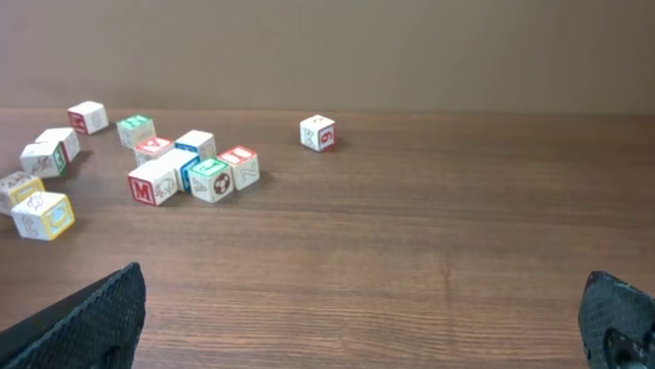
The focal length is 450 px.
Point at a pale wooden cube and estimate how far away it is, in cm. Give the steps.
Position in the image: (42, 214)
Edge pixels: (35, 193), (52, 238)
Span in pixels = √((52 − 35)² + (238 − 193)²) = 48 px
Real span ≈ 4.3 cm
Depth = focal length × real span / span in pixels = 450 × 4.3 / 48 = 40.3 cm
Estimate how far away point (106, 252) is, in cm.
37.2
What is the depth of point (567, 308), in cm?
32.3
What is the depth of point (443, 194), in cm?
45.1
